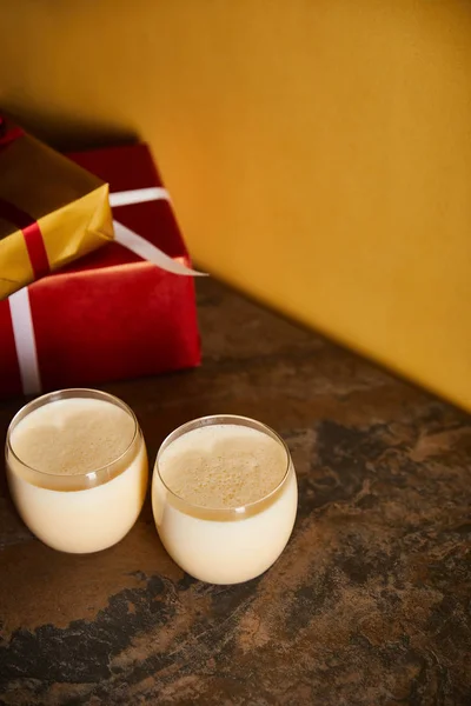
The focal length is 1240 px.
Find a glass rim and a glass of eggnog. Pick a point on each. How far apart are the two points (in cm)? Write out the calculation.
Glass rim: at (225, 421), depth ≈ 79.4 cm
Glass of eggnog: at (224, 498), depth ≈ 74.5 cm
Difference across the image ≈ 4.3 cm
Depth difference = 79.4 - 74.5 = 4.9 cm
Distance = √(difference across the image² + depth difference²) = √(4.3² + 4.9²) = 6.5 cm
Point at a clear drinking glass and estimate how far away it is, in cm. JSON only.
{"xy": [225, 526], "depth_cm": 73.1}
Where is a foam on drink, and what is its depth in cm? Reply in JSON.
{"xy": [223, 466], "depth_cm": 76.8}
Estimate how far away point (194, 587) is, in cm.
78.6
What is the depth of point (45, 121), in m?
1.042
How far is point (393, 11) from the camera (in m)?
0.803
